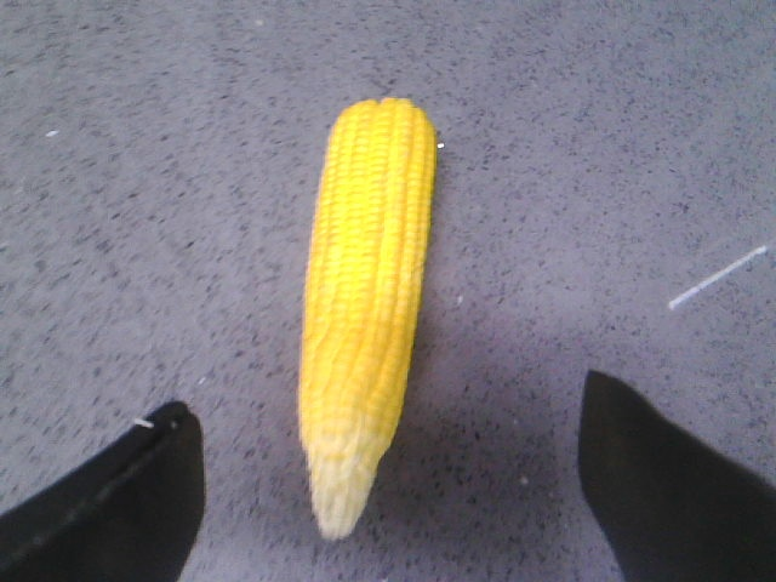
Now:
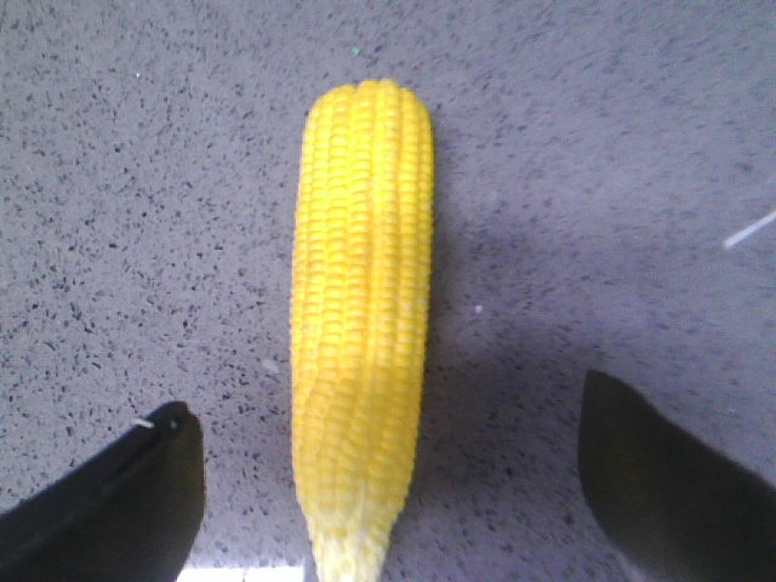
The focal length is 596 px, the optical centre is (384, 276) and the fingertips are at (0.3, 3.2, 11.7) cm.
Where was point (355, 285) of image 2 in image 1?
[367, 254]
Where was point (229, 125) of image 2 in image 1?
[262, 129]
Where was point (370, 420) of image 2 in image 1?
[370, 364]
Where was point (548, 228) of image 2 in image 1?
[522, 239]
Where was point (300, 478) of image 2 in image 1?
[306, 412]
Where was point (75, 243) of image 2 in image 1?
[118, 211]
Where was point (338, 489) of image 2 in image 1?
[340, 419]
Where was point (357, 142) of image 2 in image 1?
[376, 143]
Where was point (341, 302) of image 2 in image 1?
[354, 267]
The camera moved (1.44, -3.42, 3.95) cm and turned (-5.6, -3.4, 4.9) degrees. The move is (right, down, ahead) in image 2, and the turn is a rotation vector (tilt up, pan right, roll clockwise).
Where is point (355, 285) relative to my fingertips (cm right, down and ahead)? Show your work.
In image 1: (367, 254)
Lens distortion: small
Without the rotation = (367, 254) rotated by (5.6, 3.4, -4.9) degrees = (398, 195)
Disparity in y = 195 - 285 = -90 px
Pixels from centre = 195 - 276 = -81 px
Depth = (focal length × move down - pixels from centre × move ahead) / disparity = (596 × (-3.42) - (-81) × 3.95) / (-90) = (-2038.32 - (-319.95)) / (-90) = -1718.37 / (-90) = 19.1 cm
Right of the camera = (x - centre x) × depth / focal length = (355 - 384) × 19.1 / 596 = -0.9 cm
Down from the camera = (y - centre y) × depth / focal length = (285 - 276) × 19.1 / 596 = 0.3 cm
Offset = (right, down, depth) - fingertips = (-0.9, 0.3, 19.1) - (0.3, 3.2, 11.7) = (-1.2, -2.9, 7.4) cm
Between the fingers? no
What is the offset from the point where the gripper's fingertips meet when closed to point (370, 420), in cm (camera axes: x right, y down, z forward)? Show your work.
In image 1: (370, 364)
Lens distortion: small
Without the rotation = (370, 364) rotated by (5.6, 3.4, -4.9) degrees = (410, 305)
Disparity in y = 305 - 420 = -115 px
Pixels from centre = 305 - 276 = 29 px
Depth = (focal length × move down - pixels from centre × move ahead) / disparity = (596 × (-3.42) - 29 × 3.95) / (-115) = (-2038.32 - 114.55) / (-115) = -2152.87 / (-115) = 18.7 cm
Right of the camera = (x - centre x) × depth / focal length = (370 - 384) × 18.7 / 596 = -0.4 cm
Down from the camera = (y - centre y) × depth / focal length = (420 - 276) × 18.7 / 596 = 4.5 cm
Offset = (right, down, depth) - fingertips = (-0.4, 4.5, 18.7) - (0.3, 3.2, 11.7) = (-0.7, 1.3, 7.0) cm
Between the fingers? no
